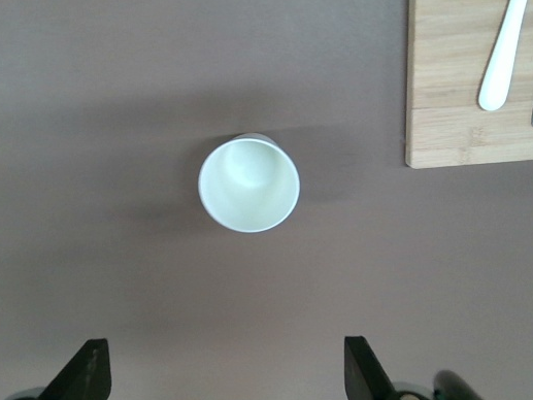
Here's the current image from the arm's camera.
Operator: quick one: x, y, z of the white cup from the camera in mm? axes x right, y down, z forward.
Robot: (-4, -12, 376)
